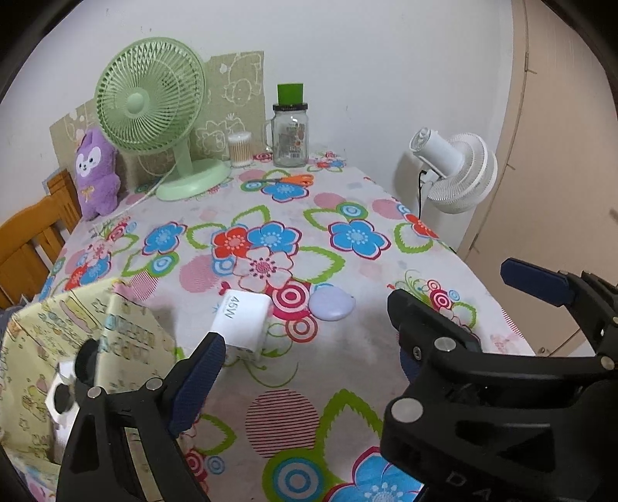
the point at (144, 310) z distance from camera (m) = 0.15
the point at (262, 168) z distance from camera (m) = 0.48
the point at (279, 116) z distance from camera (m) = 0.40
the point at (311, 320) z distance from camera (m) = 0.22
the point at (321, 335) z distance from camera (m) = 0.21
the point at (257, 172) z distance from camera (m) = 0.46
